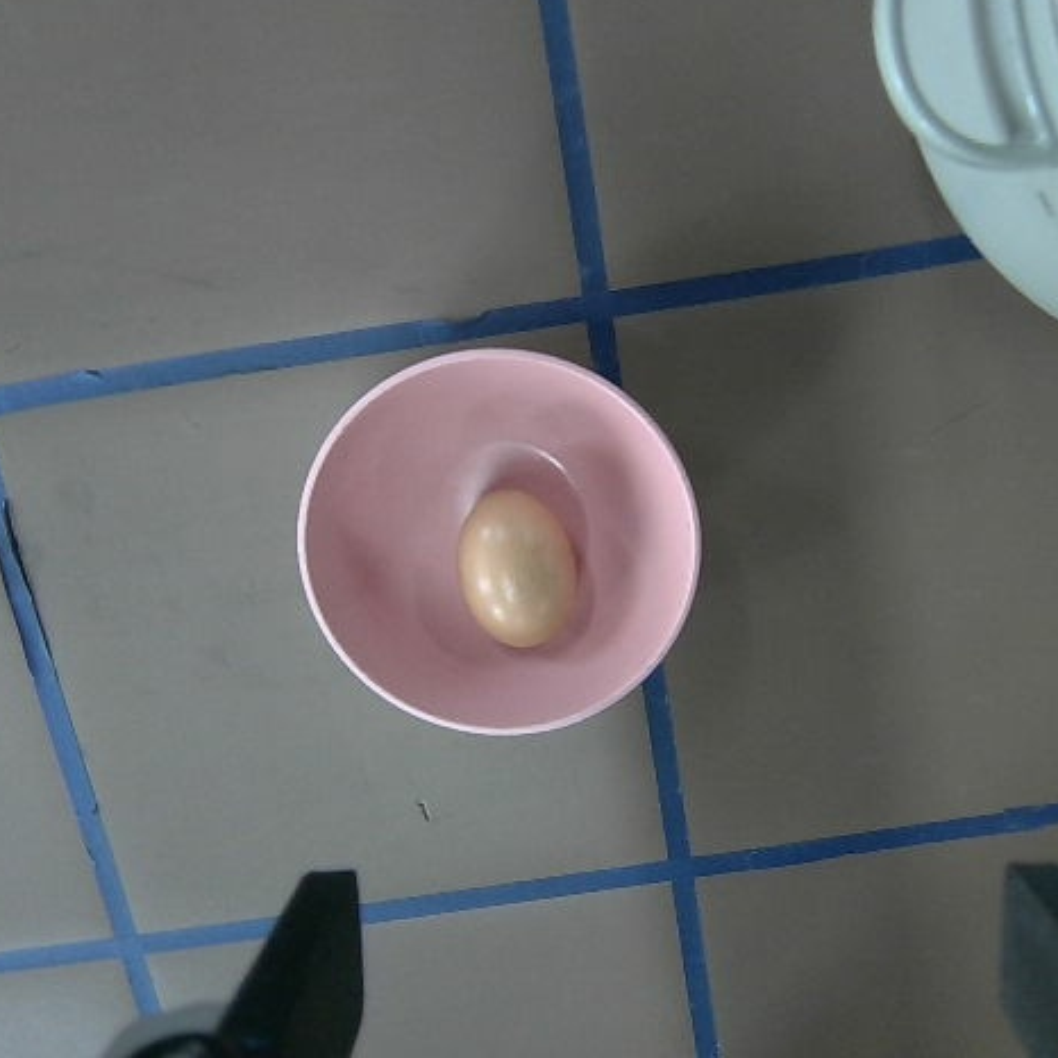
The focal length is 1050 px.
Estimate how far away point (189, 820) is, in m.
0.437
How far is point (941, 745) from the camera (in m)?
0.431
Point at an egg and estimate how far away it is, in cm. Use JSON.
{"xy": [516, 568], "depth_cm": 37.3}
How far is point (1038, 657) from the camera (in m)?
0.421
